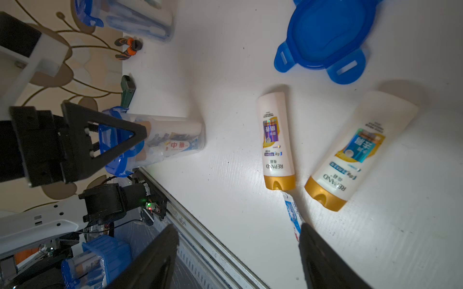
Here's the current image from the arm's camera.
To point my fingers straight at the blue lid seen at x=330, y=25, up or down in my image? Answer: Up
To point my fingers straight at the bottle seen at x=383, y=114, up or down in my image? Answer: Up
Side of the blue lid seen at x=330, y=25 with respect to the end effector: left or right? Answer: Right
